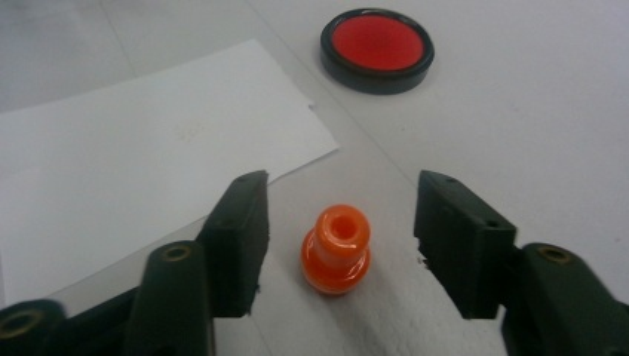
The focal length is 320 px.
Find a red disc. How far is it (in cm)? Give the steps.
Pixel: (376, 40)
Edge pixels: (332, 37), (424, 48)
Span in pixels = √((424 - 332)² + (48 - 37)²) = 93 px
Physical span ≈ 5.6 cm
Depth = focal length · physical span / span in pixels = 320 · 5.6 / 93 = 19.3 cm
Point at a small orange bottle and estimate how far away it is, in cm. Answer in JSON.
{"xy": [334, 246], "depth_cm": 9.9}
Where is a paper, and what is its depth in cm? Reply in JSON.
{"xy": [125, 156], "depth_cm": 15.8}
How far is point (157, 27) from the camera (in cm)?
21.5
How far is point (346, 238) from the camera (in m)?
0.101
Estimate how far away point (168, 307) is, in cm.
5.2
